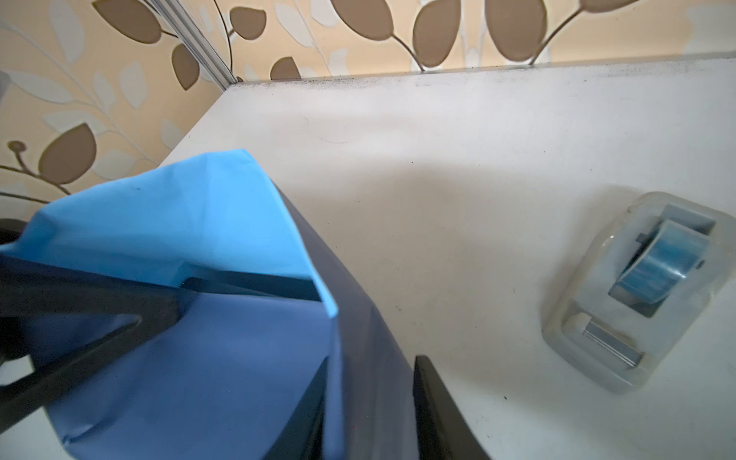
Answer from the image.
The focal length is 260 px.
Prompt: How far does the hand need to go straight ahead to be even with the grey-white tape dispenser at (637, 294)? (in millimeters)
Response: Something like 61 millimeters.

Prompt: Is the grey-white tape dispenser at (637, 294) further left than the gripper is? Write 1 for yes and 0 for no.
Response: 0

